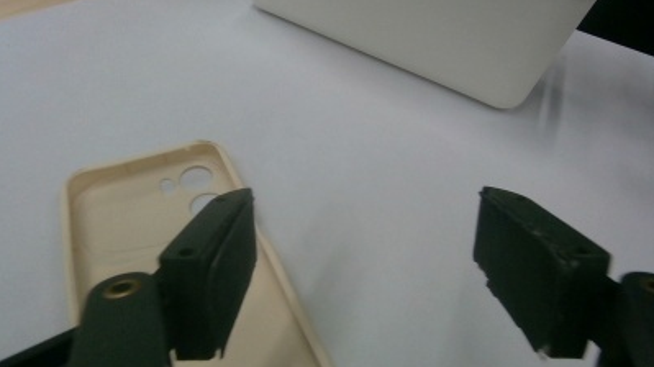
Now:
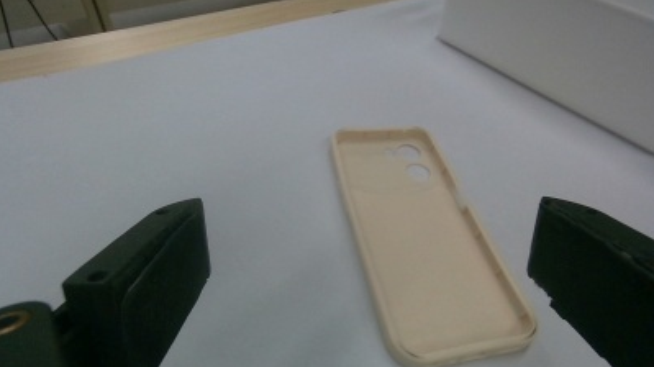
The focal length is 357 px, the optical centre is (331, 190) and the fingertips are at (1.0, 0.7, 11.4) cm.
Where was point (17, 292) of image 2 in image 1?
out of view
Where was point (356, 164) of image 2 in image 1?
[109, 217]
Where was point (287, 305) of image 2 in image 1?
out of view
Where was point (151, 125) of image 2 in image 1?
out of view
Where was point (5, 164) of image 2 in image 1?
out of view
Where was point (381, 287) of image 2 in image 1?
out of view
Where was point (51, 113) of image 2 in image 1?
out of view
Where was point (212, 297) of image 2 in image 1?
out of view
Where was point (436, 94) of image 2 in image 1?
[245, 82]
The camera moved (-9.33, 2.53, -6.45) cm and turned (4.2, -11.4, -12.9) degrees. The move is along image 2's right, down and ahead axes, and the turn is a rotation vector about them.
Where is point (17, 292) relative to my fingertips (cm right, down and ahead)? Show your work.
In image 1: out of view, so can't triangulate
Estimated depth ≈ 17.0 cm
Right of the camera ≈ -15.1 cm
Down from the camera ≈ 4.9 cm
Offset = (right, down, depth) - fingertips = (-15.1, 4.9, 17.0) - (1.0, 0.7, 11.4) = (-16.1, 4.2, 5.6) cm
Between the fingers? no
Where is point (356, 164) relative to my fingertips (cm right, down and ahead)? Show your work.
In image 1: (109, 217)
Lens distortion: small
With the camera's turn undone = (109, 217) rotated by (-4.2, 11.4, 12.9) degrees = (194, 201)
Parallax in x = 194 - 356 = -162 px
Pixels from centre = 194 - 331 = -137 px
Depth = (focal length * move right - pixels from centre * move ahead) / parallax = (357 * (-9.33) - (-137) * (-6.45)) / (-162) = (-3330.81 - 883.65) / (-162) = -4214.46 / (-162) = 26.0 cm
Right of the camera = (x - centre x) * depth / focal length = (356 - 331) * 26.0 / 357 = 1.8 cm
Down from the camera = (y - centre y) * depth / focal length = (164 - 190) * 26.0 / 357 = -1.9 cm
Offset = (right, down, depth) - fingertips = (1.8, -1.9, 26.0) - (1.0, 0.7, 11.4) = (0.8, -2.6, 14.6) cm
Between the fingers? no
